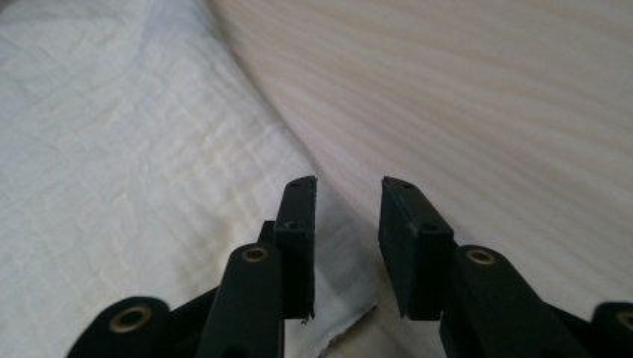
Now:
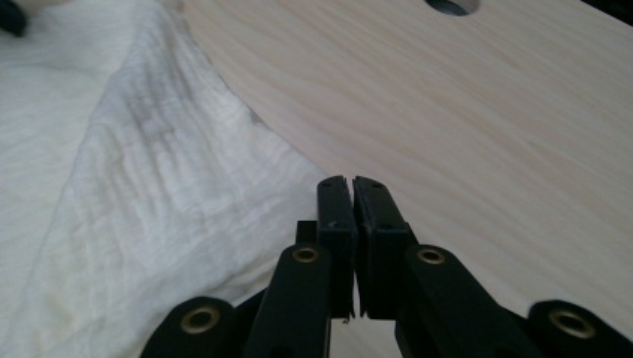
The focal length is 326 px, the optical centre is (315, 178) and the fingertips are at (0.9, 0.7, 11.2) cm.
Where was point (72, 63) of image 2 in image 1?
[96, 9]
